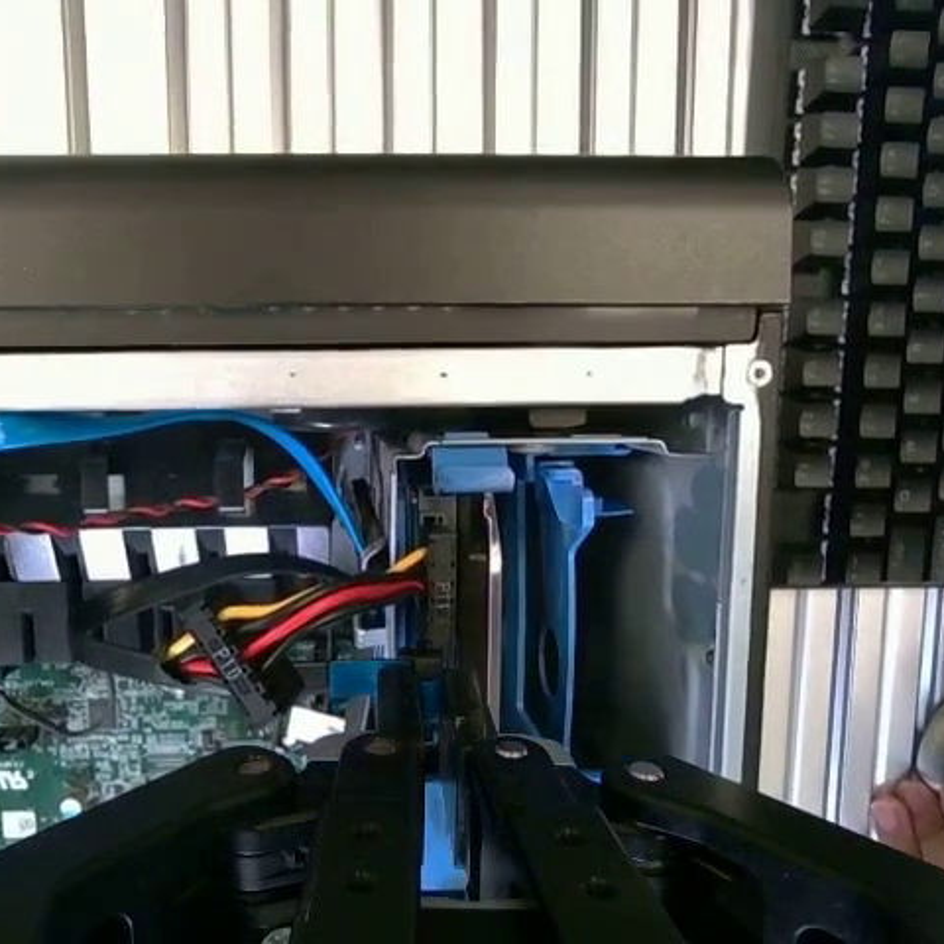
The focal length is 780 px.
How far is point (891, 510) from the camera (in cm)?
30.0
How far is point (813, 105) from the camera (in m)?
0.286
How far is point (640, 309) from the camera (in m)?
0.146
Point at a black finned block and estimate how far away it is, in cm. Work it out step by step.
Position in the image: (0, 624)
Endpoints: (7, 583), (7, 663)
Size in pixels = 663 - 583 = 80 px
Physical size: about 2.5 cm
Distance from the camera = focal length * physical size / size in pixels = 780 * 2.5 / 80 = 24.4 cm
